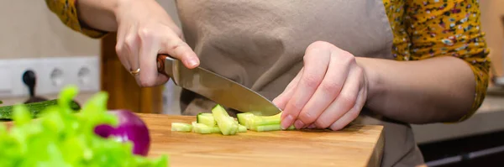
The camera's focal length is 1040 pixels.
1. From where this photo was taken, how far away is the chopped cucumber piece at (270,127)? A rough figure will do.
about 4 ft
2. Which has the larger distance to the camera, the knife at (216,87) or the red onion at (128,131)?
the knife
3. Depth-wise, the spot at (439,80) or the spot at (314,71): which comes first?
the spot at (314,71)
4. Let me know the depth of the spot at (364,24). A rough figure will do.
about 5 ft
